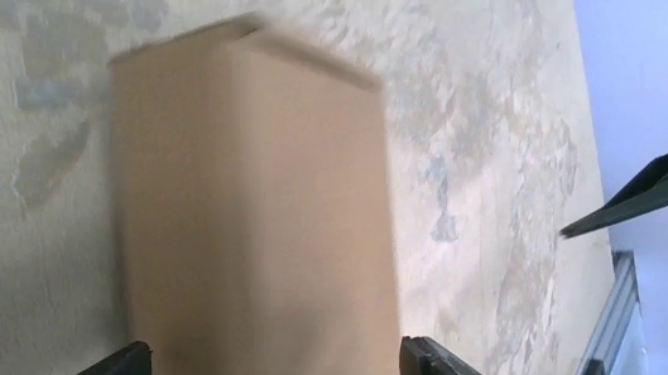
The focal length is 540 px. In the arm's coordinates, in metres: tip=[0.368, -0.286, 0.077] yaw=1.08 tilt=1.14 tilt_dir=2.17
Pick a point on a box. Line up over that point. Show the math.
Box: at (260, 265)
Where the gripper would land: (279, 346)
Error right in the image ≈ -0.008 m
Error up in the image ≈ 0.022 m
Image right, in the arm's axes = (cos(yaw), sin(yaw)) = (cos(1.08), sin(1.08)) = (0.471, 0.882)
Image up, in the arm's axes = (-sin(yaw), cos(yaw)) = (-0.882, 0.471)
Move = error right × image right + error up × image up = -0.008 × (0.471, 0.882) + 0.022 × (-0.882, 0.471) = (-0.023, 0.003) m
New position = tip + move = (0.368, -0.286) + (-0.023, 0.003) = (0.345, -0.283) m
Length of the move = √((-0.023)² + 0.003²) = 0.023 m
Lined up before the move (within 0.02 m)? 0.023 ≥ 0.02, so no
